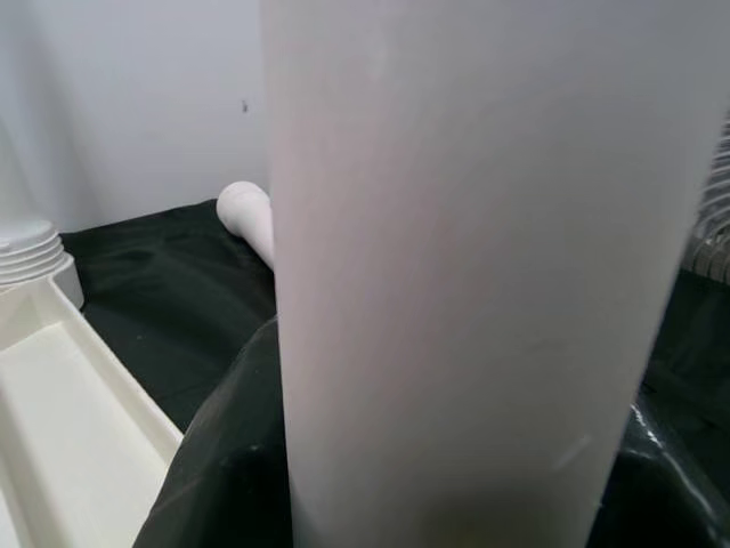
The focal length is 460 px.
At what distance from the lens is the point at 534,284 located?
4.8 cm

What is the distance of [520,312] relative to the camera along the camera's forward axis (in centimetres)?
5.0

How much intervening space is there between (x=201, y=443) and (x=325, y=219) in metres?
0.033

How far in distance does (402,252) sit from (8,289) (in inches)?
16.49

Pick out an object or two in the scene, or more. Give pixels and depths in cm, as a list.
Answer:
- white table leg (457, 287): 4.9 cm

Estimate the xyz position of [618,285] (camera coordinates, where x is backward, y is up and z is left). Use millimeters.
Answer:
(-50, -2, -27)

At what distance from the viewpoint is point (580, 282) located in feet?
0.161

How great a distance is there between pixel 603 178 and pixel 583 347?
1.9 centimetres

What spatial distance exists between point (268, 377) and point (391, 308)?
2.3 cm

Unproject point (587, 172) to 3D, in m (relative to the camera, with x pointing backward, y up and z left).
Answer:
(-0.045, 0.009, -0.021)

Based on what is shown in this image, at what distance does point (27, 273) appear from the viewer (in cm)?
36.9

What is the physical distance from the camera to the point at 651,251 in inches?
1.94

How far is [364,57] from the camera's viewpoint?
0.145 feet

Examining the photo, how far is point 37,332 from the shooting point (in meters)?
0.363

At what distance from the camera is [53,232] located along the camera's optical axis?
39.3 centimetres
